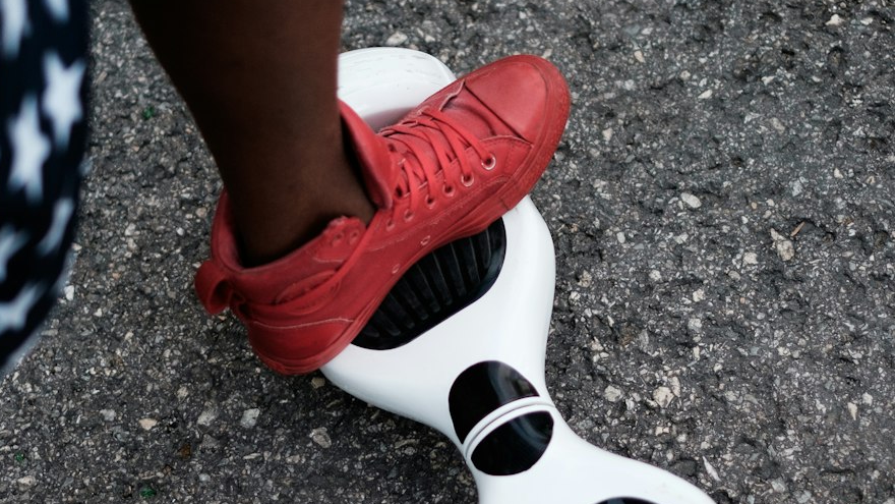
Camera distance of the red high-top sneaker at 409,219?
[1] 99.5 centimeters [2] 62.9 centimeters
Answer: 1
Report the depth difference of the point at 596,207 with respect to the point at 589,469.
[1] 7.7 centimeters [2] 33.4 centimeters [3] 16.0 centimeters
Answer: 3
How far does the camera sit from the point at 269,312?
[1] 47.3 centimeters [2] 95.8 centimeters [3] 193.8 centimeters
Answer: 2
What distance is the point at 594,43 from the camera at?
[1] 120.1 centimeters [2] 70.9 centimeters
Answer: 1
